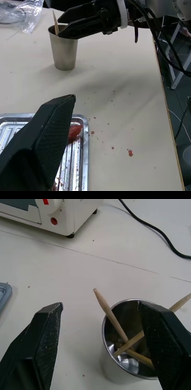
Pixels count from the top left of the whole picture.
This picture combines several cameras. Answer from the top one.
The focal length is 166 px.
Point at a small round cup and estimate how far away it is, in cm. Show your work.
Location: (64, 52)
Opposite edges: (51, 49), (77, 45)
Size in the image = sqrt((77 - 51)**2 + (49 - 45)**2) = 26 px
Real size ~ 5.5 cm
Depth = focal length * real size / size in the image = 166 * 5.5 / 26 = 35.1 cm
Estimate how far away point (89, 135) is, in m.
0.249
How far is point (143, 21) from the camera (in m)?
0.296
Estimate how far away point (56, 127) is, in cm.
7.1
